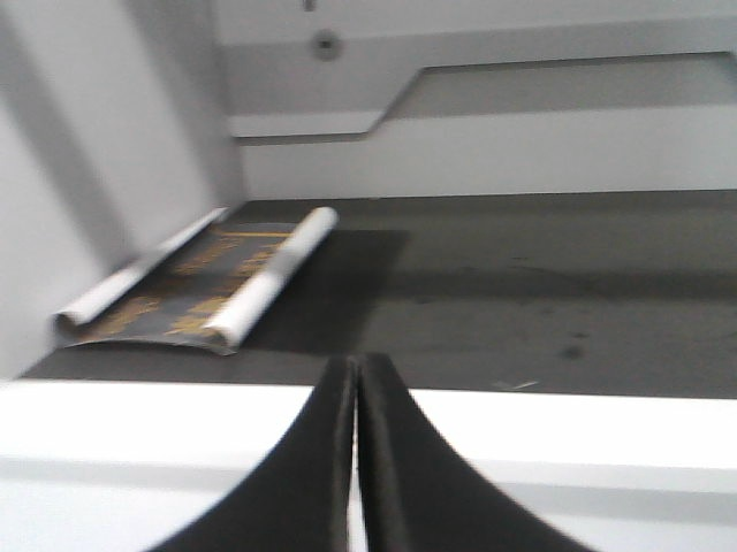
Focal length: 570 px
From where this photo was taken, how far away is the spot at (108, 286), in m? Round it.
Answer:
0.60 m or so.
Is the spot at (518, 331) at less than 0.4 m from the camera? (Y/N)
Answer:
N
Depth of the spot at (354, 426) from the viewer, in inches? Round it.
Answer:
The spot at (354, 426) sits about 4 in away.
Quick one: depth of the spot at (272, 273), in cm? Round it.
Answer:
Maybe 62 cm.
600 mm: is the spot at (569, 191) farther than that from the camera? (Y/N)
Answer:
Y
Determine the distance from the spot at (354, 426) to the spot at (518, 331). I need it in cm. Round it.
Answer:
approx 48 cm
